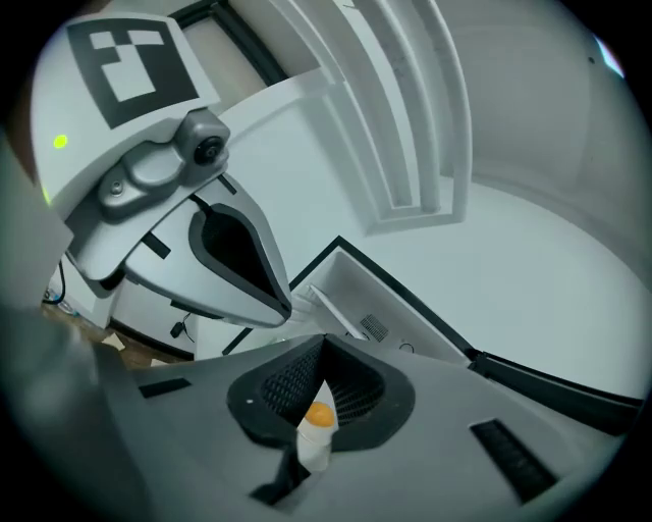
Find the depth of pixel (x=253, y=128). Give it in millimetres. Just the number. 504
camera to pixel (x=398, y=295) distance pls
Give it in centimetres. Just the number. 28.7
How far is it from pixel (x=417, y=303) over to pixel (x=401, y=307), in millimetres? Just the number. 40
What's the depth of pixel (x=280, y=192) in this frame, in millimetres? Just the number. 710
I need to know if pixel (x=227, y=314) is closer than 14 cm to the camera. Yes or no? yes
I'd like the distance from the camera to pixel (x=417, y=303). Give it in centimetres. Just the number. 26.9
